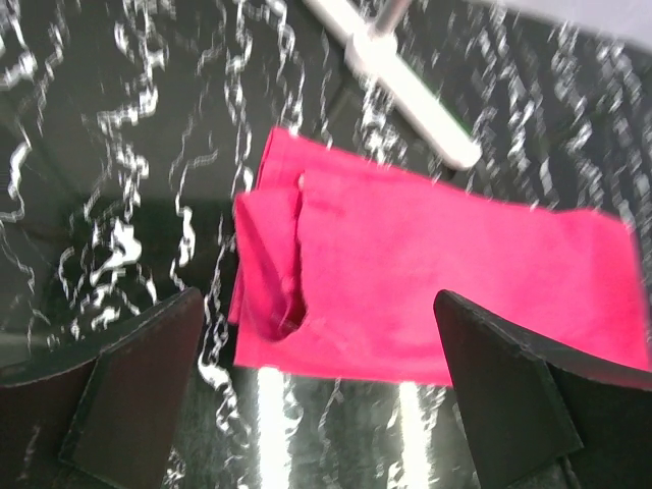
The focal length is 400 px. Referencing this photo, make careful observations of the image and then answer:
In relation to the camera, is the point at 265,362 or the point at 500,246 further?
the point at 500,246

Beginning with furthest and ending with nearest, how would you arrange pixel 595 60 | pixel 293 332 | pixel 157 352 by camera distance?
1. pixel 595 60
2. pixel 293 332
3. pixel 157 352

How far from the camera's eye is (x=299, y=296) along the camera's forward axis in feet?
1.03

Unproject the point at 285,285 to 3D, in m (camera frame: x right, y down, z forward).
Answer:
(-0.034, 0.030, 0.320)

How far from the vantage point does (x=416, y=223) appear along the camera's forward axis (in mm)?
421

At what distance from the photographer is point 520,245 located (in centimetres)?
45.5

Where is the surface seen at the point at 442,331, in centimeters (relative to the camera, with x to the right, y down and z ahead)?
(4.2, 3.0, 14.4)

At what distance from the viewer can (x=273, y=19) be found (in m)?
0.47

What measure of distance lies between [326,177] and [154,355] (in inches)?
12.48

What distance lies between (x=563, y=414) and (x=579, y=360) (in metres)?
0.02

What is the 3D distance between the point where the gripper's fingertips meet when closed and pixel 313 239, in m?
0.22

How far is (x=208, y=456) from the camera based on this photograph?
32.7 centimetres

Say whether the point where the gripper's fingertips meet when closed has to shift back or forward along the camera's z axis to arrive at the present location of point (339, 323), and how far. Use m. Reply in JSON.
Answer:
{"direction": "forward", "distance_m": 0.175}

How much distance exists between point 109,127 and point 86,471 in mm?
370

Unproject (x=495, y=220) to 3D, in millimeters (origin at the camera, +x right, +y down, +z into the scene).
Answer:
(196, -32, 462)

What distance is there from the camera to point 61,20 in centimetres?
38.4

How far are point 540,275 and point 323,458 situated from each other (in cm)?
30.1

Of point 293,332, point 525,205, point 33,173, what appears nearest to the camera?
point 293,332

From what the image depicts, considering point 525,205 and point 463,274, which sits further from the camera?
point 525,205

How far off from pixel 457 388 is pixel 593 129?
0.64 m

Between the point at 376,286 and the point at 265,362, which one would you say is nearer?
the point at 265,362

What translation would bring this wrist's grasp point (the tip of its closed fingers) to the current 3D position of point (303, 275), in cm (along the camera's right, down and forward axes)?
(-1.8, 0.3, 17.9)

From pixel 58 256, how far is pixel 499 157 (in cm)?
51.0

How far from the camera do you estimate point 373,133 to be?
0.47m

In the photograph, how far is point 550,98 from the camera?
591 mm

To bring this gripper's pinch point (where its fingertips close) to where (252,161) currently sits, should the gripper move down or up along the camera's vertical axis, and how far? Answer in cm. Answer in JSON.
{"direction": "up", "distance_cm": 10.9}

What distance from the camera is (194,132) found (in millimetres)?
397
